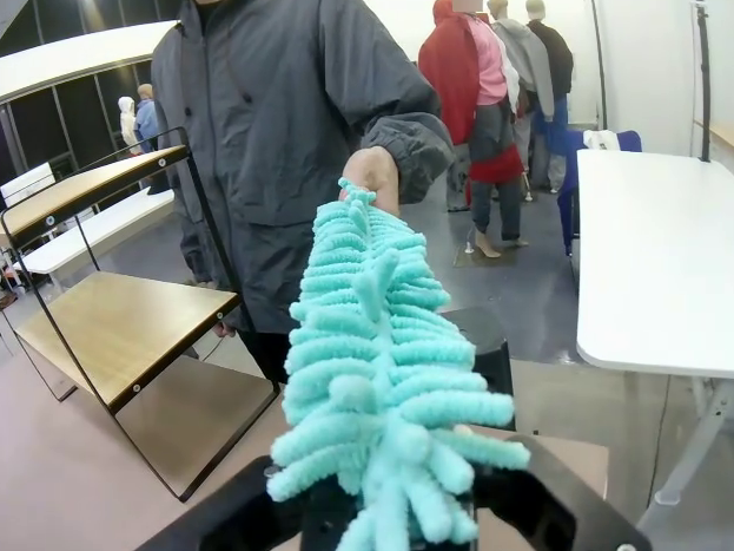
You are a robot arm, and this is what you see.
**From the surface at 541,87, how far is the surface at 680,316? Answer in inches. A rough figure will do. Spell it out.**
One hundred four inches.

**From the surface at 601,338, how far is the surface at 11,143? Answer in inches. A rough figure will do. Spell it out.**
Two hundred seventy-four inches.

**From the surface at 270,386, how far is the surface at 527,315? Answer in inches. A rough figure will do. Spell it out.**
Sixty-two inches.

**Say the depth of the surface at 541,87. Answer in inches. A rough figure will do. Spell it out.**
One hundred four inches.

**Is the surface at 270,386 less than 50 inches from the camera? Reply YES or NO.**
YES.

